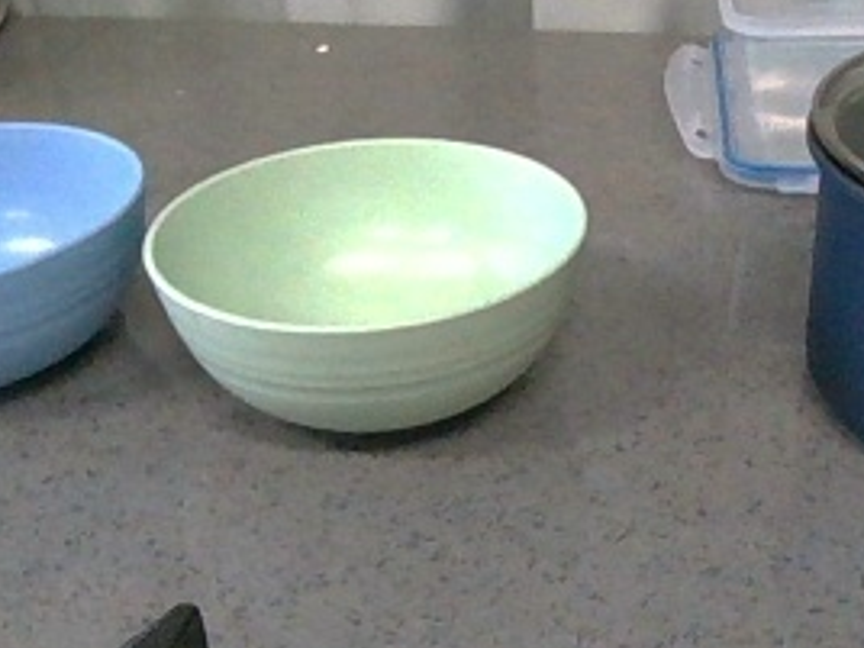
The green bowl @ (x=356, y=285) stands 5.4 centimetres high.
